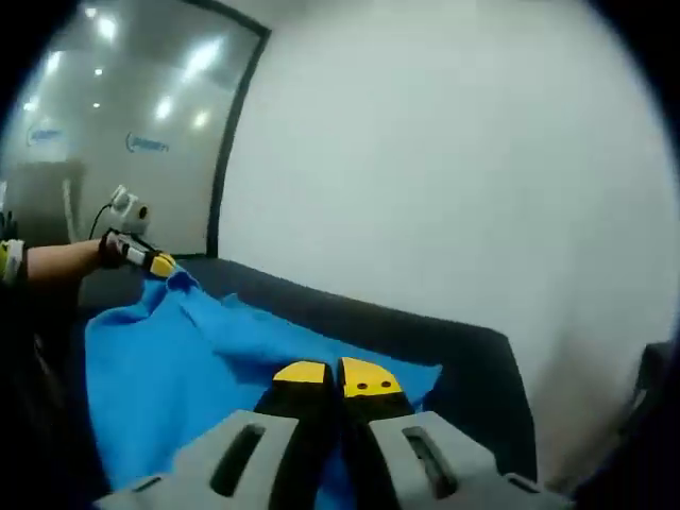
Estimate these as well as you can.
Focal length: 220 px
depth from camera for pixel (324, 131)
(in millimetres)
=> approximately 685 mm
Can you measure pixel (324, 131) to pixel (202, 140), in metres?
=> approximately 0.701 m
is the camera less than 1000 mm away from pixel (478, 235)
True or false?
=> true
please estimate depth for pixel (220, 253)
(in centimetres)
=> approximately 104.8 cm
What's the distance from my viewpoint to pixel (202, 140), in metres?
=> approximately 0.883 m
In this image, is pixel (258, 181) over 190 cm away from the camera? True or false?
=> false
